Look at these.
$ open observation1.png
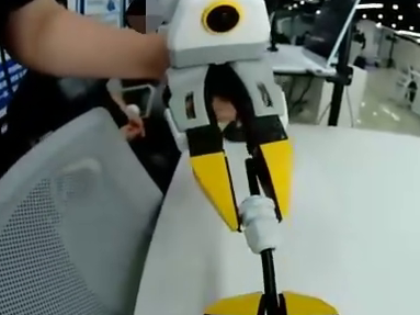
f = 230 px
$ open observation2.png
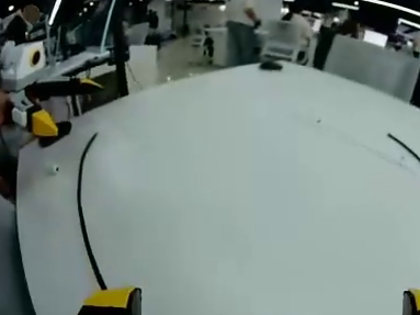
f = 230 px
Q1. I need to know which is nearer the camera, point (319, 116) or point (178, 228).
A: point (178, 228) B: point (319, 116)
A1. A

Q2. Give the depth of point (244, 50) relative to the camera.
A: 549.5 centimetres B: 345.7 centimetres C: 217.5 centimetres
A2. B

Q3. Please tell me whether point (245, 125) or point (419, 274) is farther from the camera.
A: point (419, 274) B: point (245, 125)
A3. B

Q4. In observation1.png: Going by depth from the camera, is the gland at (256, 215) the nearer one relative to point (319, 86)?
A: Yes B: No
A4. A

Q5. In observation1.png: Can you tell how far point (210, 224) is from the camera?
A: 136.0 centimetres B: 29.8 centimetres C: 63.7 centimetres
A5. B

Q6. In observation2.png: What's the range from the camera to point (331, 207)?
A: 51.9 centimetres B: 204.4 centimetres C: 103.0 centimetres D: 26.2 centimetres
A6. D

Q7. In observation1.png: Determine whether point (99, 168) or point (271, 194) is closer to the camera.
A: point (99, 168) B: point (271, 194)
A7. B

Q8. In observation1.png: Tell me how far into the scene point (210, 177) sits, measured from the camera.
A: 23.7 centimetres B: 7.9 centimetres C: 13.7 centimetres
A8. C

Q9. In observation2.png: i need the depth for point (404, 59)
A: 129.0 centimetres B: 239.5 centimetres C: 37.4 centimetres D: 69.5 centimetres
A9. D

